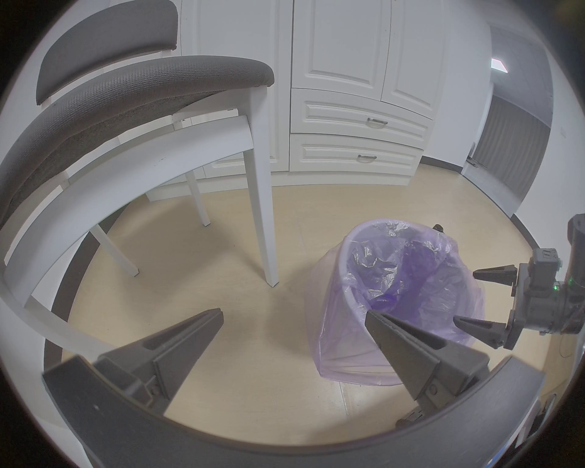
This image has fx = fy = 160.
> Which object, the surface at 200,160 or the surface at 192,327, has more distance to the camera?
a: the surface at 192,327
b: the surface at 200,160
b
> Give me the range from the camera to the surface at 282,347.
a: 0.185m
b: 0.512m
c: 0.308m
c
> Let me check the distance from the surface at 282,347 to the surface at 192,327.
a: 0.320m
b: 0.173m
a
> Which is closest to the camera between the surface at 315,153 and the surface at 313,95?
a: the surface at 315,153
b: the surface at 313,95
b
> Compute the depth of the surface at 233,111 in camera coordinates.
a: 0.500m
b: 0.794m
a
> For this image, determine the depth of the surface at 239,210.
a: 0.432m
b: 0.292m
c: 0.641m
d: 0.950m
c
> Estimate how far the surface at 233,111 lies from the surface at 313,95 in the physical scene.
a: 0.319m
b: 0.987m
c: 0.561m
a
